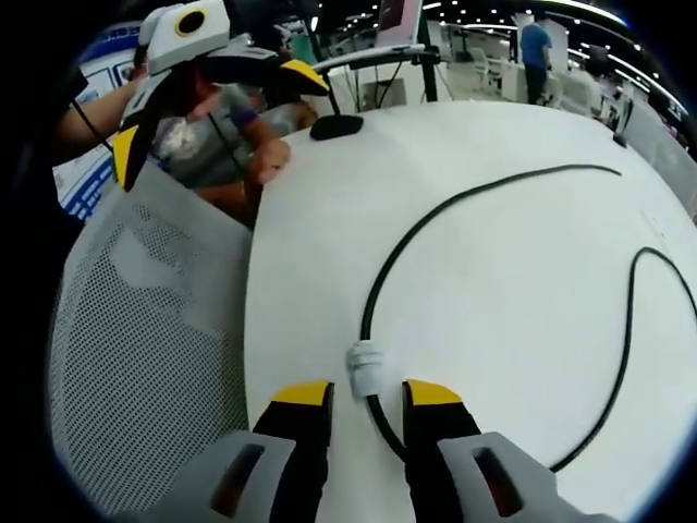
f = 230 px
Depth to the spot at <388, 331>, please. -> 150 mm
Tell me how far into the scene the spot at <359, 459> sits, measured from the camera. -> 104 mm
Is it the case that the spot at <491, 233> lies farther from the camera than the spot at <263, 362>? Return a boolean. -> True
So how far is the spot at <491, 233> from the spot at <263, 362>? -> 217 mm
the spot at <301, 233> further from lens than the spot at <300, 374>
Return a boolean. -> True
Estimate how far from the lens the spot at <255, 215> is. -> 363 mm
